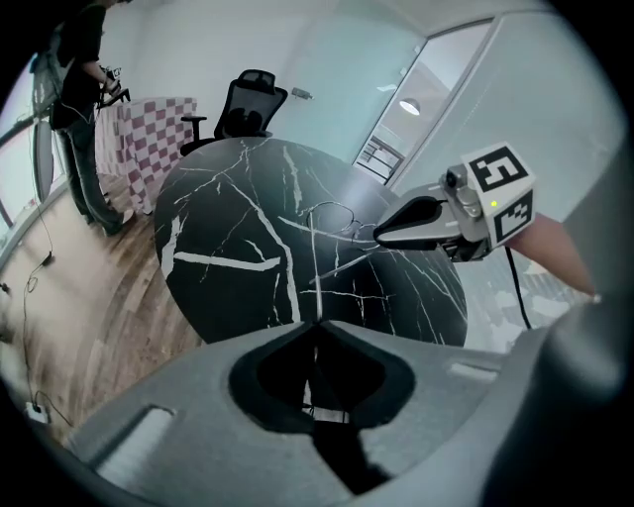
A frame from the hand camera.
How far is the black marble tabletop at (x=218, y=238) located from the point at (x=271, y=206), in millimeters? The distance is about 92 millimeters.
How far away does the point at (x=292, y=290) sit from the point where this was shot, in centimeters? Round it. I'd say 14 centimeters.
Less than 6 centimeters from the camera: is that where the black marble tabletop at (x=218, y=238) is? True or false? false
